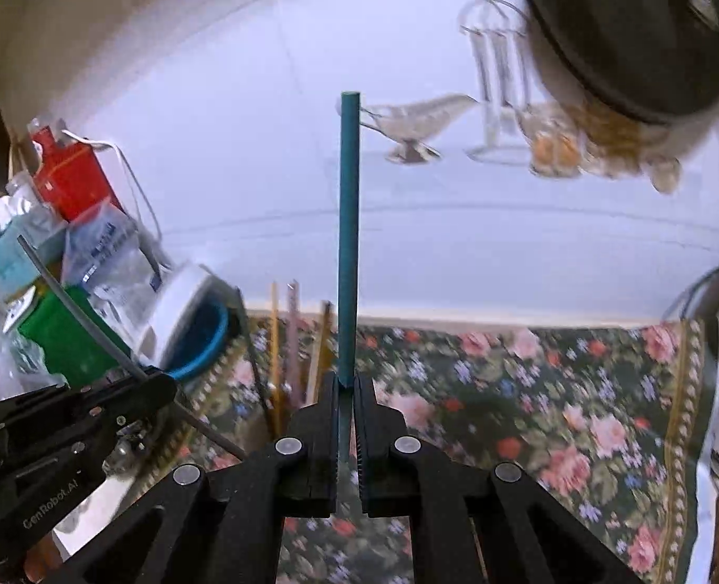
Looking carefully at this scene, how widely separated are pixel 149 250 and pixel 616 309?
2.552ft

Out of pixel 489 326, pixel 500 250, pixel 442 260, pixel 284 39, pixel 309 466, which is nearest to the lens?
pixel 309 466

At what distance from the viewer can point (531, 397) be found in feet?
1.135

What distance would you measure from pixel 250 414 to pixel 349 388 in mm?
364

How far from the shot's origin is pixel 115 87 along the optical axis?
29.9 cm

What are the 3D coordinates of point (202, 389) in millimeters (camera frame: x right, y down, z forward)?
(-252, 156, 461)

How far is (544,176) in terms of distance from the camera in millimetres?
269

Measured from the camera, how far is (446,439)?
0.336 metres

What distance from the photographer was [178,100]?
30.8 cm

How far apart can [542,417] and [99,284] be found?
61.5cm

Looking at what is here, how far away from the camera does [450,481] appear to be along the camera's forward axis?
6.2 centimetres

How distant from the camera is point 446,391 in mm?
384

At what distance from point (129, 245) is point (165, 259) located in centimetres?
10.9

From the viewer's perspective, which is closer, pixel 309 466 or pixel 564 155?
pixel 309 466

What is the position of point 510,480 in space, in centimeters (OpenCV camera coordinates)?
(3.6, 4.3, 6.0)

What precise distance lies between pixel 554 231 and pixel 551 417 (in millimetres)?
215

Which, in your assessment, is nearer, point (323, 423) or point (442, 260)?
point (323, 423)

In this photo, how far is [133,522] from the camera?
4.1 centimetres

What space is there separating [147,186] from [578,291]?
64.0cm

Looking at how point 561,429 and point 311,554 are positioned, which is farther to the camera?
point 561,429

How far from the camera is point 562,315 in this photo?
367 millimetres

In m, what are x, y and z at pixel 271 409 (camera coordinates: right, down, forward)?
(-0.091, 0.122, 0.313)

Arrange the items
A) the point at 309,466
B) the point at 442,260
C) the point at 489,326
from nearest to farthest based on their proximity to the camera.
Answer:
the point at 309,466 < the point at 442,260 < the point at 489,326
